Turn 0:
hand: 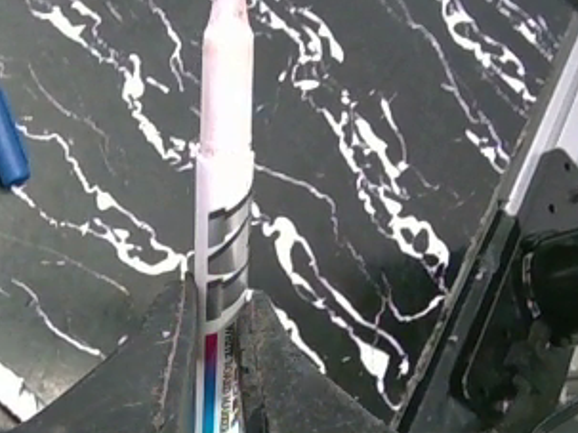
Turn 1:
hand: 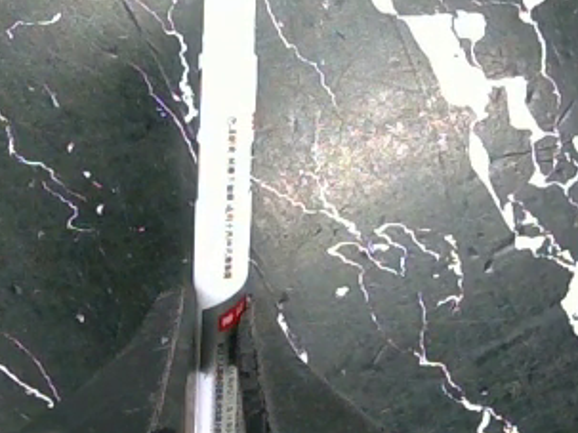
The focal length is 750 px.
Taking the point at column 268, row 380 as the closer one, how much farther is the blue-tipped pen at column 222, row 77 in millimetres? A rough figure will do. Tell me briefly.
Roughly 31 mm farther from the camera.
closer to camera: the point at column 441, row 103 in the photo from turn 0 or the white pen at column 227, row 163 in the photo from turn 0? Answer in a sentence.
That would be the white pen at column 227, row 163 in the photo from turn 0.
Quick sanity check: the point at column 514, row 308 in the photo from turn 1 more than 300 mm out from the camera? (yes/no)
No.
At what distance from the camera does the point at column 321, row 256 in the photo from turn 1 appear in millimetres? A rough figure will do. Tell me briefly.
About 194 mm from the camera.
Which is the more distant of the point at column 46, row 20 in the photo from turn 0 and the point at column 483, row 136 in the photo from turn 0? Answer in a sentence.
The point at column 483, row 136 in the photo from turn 0 is further away.
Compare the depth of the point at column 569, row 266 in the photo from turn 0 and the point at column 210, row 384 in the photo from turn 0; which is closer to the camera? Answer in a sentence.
That's the point at column 210, row 384 in the photo from turn 0.
